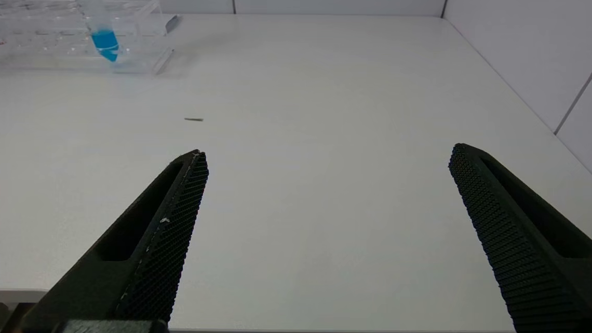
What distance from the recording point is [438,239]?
28.1cm

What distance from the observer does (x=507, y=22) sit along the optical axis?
48.4 centimetres

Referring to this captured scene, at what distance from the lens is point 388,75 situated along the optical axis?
0.50m

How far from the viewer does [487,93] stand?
46.5cm

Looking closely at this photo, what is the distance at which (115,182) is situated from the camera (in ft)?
1.11

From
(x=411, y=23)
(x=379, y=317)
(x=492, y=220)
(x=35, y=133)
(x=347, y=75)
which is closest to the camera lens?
(x=492, y=220)

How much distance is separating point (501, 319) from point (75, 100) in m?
0.53

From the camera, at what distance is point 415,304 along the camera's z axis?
0.24 m

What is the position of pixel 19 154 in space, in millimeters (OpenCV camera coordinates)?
(-300, -13, 370)

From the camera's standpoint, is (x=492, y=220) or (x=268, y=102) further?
(x=268, y=102)

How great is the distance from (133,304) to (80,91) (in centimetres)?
50.4

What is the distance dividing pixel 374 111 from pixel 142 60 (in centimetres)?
35.7

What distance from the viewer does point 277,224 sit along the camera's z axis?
295 mm

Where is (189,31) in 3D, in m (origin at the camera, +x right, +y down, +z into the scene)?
(-0.202, -0.255, 0.647)

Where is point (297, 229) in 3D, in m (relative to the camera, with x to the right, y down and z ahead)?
(0.001, 0.054, 0.291)

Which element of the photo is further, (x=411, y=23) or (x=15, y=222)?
(x=411, y=23)

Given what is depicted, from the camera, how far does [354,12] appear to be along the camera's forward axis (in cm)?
70.6

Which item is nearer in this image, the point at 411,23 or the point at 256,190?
the point at 256,190

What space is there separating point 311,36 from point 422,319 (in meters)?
0.52

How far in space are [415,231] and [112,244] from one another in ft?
0.84

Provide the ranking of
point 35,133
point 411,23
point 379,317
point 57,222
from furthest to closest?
point 411,23, point 35,133, point 57,222, point 379,317

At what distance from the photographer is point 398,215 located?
30.0cm

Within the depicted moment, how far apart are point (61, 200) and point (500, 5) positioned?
61.9 centimetres
